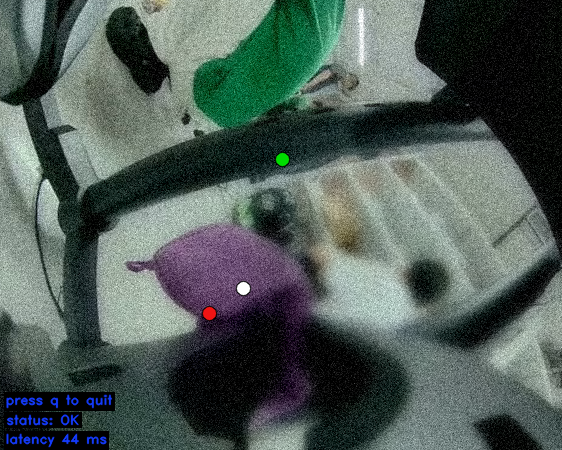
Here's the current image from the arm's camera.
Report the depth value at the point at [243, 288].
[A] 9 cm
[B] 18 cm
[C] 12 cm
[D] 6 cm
A
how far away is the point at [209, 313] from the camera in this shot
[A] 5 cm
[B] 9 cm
B
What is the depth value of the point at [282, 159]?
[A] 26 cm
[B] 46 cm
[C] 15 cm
C
